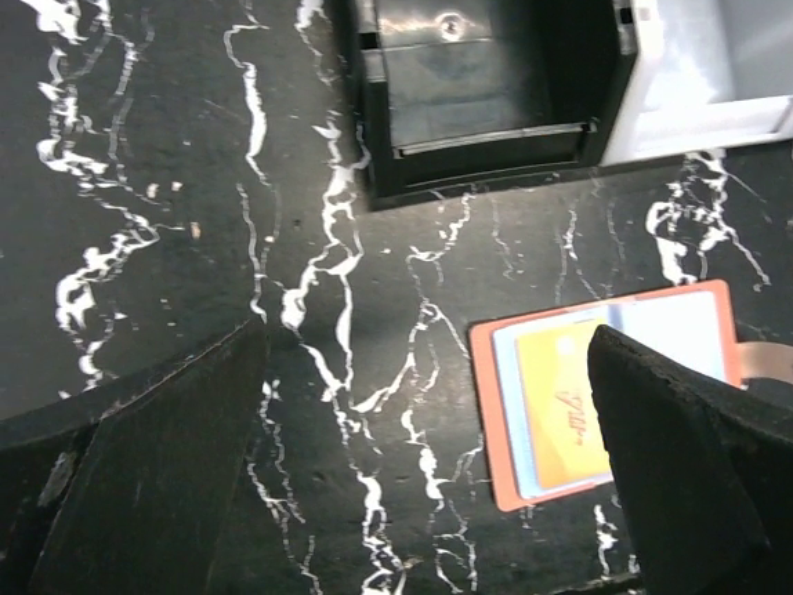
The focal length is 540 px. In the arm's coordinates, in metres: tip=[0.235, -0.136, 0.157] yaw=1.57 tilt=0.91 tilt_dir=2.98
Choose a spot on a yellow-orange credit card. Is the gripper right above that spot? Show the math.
Yellow-orange credit card: pixel (567, 435)
Going straight down, the gripper lands at: (378, 308)
Gap right in the picture ≈ 0.102 m
Gap up in the picture ≈ -0.070 m
Picture right, in the arm's axes = (cos(yaw), sin(yaw)) = (cos(1.57), sin(1.57)) = (0.001, 1.000)
Picture up, in the arm's axes = (-sin(yaw), cos(yaw)) = (-1.000, 0.001)
Move = gap right × picture right + gap up × picture up = 0.102 × (0.001, 1.000) + (-0.070) × (-1.000, 0.001) = (0.070, 0.102) m
Goal = tip + move = (0.235, -0.136) + (0.070, 0.102) = (0.305, -0.034) m
Length of the move = √(0.070² + 0.102²) = 0.124 m
Lined up (within 0.02 m)? 0.124 ≥ 0.02, so no
